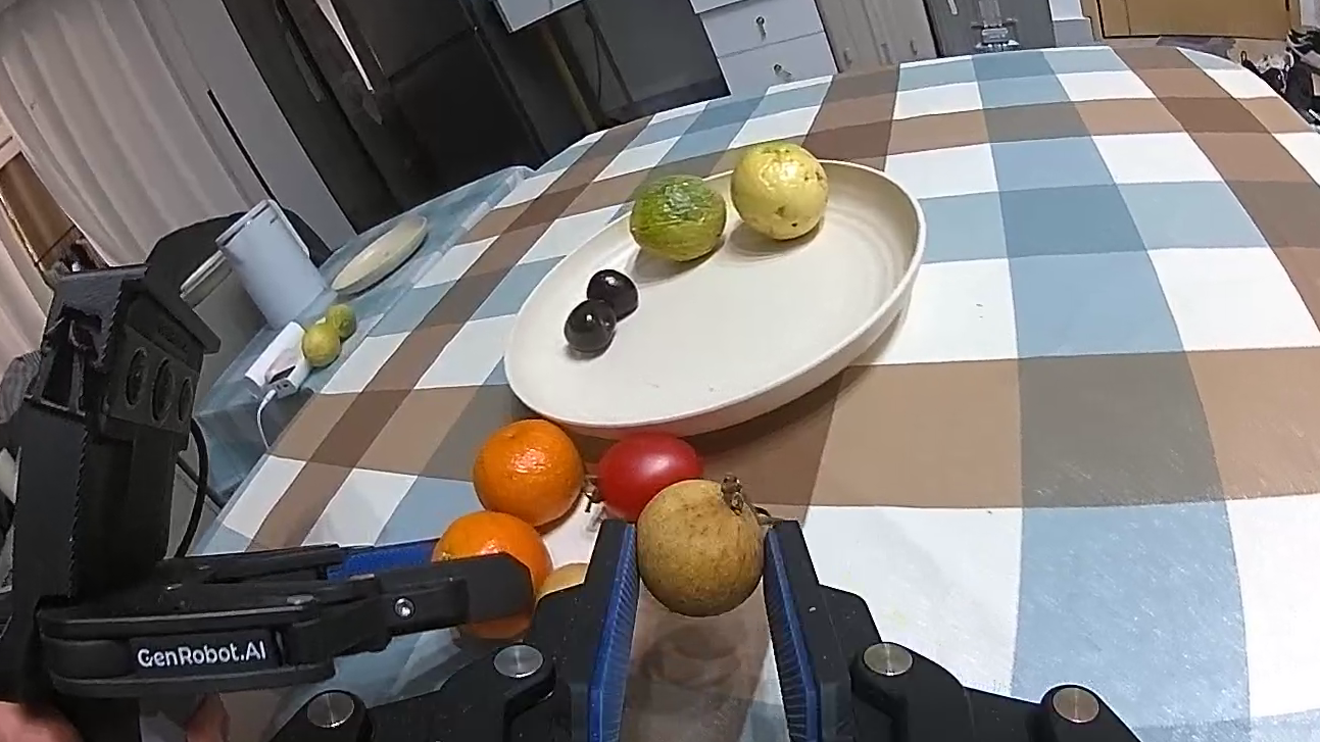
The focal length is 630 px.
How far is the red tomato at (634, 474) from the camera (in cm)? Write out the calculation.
Actual size: about 3.3 cm
Opposite edges: (600, 497), (684, 441)
Size in the image = sqrt((684 - 600)^2 + (497 - 441)^2) = 101 px
Distance = focal length * actual size / size in the image = 630 * 3.3 / 101 = 20.6 cm
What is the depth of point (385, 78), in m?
2.16
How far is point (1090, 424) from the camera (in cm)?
17.0
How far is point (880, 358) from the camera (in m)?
0.23
